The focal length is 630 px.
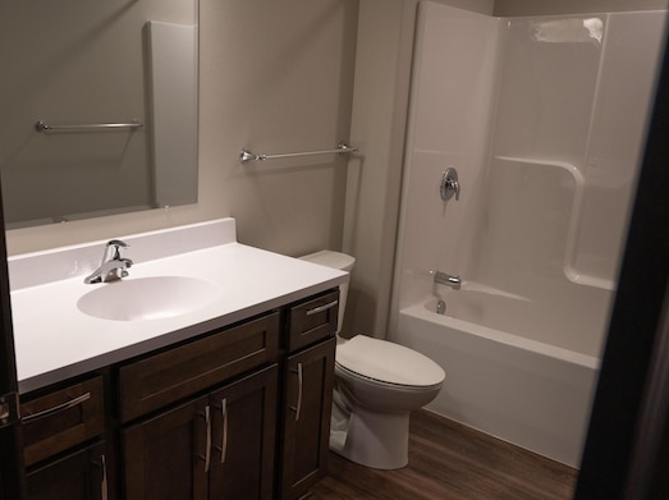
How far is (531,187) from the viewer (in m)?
3.30

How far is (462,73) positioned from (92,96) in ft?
5.93

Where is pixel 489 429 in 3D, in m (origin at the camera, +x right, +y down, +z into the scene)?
(0.69, 0.80, 2.80)

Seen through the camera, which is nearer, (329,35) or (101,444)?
(101,444)

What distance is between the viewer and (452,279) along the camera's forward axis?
10.4 feet

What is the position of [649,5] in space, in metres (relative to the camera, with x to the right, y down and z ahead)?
(1.44, -1.12, 2.97)

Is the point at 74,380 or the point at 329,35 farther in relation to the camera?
the point at 329,35

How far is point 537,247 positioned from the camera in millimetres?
3326

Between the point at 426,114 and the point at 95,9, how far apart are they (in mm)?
1514

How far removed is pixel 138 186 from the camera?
6.63 feet

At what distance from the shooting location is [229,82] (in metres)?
2.21

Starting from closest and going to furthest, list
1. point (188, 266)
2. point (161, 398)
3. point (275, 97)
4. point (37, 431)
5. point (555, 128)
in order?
point (37, 431) < point (161, 398) < point (188, 266) < point (275, 97) < point (555, 128)

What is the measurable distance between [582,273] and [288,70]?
1.81 m

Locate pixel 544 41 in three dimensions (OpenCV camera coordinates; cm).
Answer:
(103, -102, 315)

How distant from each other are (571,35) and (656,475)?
3130 millimetres

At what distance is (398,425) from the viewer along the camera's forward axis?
246 centimetres

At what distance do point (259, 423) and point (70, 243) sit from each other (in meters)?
0.78

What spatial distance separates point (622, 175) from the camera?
3.05 m

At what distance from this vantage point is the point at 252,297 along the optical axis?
1.77 meters

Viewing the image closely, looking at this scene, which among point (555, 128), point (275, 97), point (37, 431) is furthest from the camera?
point (555, 128)

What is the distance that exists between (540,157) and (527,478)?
5.28 feet

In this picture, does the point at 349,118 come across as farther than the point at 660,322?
Yes

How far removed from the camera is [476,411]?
2823 mm
